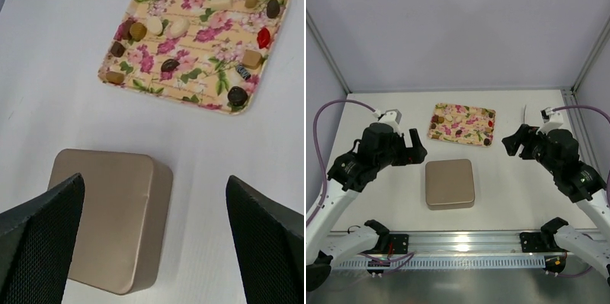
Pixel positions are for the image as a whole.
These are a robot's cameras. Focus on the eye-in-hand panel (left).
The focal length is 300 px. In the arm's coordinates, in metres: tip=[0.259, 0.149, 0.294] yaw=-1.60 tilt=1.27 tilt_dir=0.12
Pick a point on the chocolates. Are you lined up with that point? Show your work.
Chocolates: pixel (178, 23)
Where the gripper would land if lowered vertically: (251, 229)
Offset right in the picture ≈ -0.083 m
Offset up in the picture ≈ 0.345 m
Picture right, in the arm's axes = (cos(yaw), sin(yaw)) = (cos(-1.60), sin(-1.60)) = (-0.029, -1.000)
Picture up, in the arm's axes = (-sin(yaw), cos(yaw)) = (1.000, -0.029)
Move = offset right × picture right + offset up × picture up = -0.083 × (-0.029, -1.000) + 0.345 × (1.000, -0.029) = (0.347, 0.073) m
Target = tip + move = (0.259, 0.149) + (0.347, 0.073) = (0.606, 0.222) m
Length of the move = √(0.347² + 0.073²) = 0.355 m
Lined up (within 0.02 m)? 0.355 ≥ 0.02, so no
